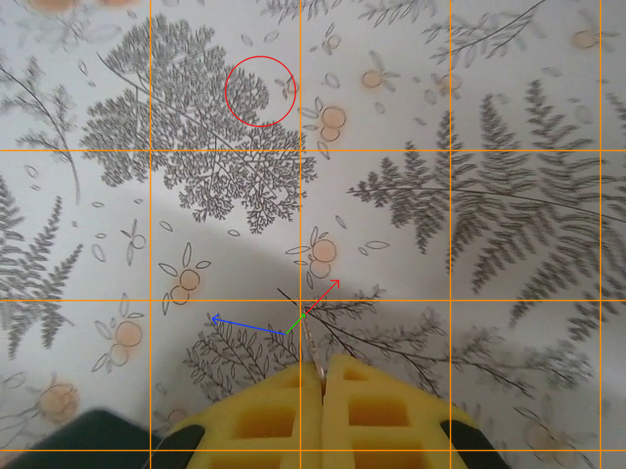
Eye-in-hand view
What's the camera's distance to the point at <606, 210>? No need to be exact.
15 centimeters

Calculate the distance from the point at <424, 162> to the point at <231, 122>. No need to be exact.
9 centimeters

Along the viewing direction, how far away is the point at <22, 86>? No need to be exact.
20 centimeters

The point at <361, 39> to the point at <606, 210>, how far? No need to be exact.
13 centimeters

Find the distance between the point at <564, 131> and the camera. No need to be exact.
15 centimeters

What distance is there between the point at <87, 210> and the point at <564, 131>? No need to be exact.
22 centimeters

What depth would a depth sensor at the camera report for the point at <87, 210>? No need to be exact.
18 centimeters

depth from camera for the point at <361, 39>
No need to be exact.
17 centimeters

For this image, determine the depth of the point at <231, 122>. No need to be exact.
18 centimeters

